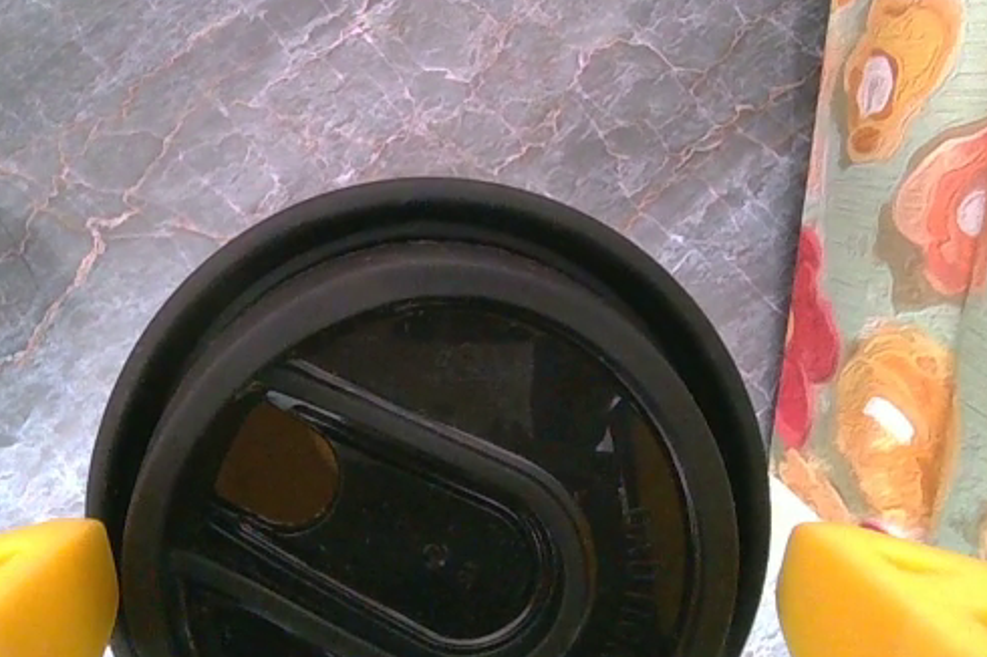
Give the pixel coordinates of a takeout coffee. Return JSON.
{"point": [426, 468]}

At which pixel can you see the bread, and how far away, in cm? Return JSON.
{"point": null, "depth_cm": null}

